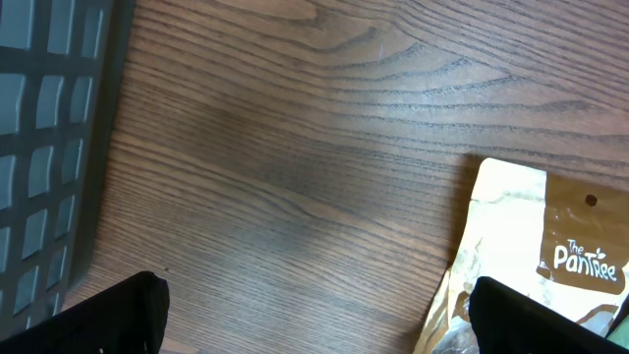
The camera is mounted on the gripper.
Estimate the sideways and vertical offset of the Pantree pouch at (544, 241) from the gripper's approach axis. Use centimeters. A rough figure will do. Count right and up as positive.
[14, -5]
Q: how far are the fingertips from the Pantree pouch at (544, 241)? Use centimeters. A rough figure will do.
17
